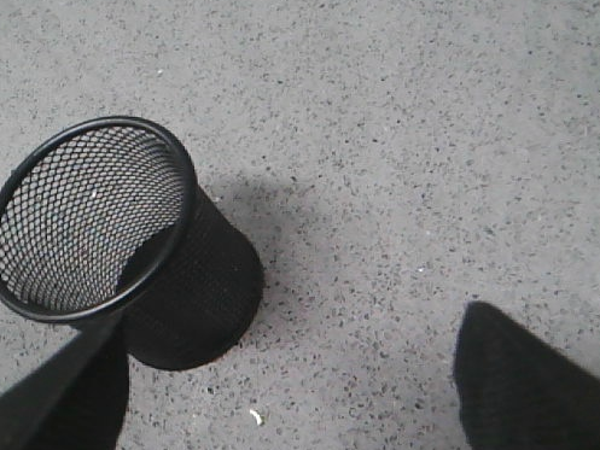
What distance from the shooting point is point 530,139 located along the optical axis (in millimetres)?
301

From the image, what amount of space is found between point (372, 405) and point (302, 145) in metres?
0.15

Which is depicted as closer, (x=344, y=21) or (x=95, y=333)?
(x=95, y=333)

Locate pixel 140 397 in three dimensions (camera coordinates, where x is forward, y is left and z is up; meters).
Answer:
(0.291, 0.077, -0.083)

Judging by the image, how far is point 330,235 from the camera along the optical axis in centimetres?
30.4

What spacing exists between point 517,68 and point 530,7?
1.76 inches

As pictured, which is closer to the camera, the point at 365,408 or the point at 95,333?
the point at 95,333

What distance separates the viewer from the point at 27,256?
0.827ft

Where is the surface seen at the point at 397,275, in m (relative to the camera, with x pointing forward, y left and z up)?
(0.286, -0.047, -0.024)

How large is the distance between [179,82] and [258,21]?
0.222 feet

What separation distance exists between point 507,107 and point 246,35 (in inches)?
6.86

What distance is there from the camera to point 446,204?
296mm

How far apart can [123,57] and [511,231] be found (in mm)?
280

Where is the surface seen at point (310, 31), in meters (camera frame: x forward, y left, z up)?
(0.373, -0.007, 0.124)

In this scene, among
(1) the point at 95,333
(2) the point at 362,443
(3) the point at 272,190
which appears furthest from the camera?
(3) the point at 272,190

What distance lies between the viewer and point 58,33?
434 millimetres

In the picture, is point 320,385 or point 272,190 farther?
point 272,190

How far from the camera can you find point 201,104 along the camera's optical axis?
0.37 meters

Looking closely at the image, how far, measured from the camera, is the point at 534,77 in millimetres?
316

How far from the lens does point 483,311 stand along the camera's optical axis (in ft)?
0.36

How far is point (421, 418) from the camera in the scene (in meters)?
0.26

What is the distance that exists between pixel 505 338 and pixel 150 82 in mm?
338

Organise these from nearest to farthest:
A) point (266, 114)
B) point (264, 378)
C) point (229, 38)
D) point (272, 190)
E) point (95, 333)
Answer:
point (95, 333) → point (264, 378) → point (272, 190) → point (266, 114) → point (229, 38)
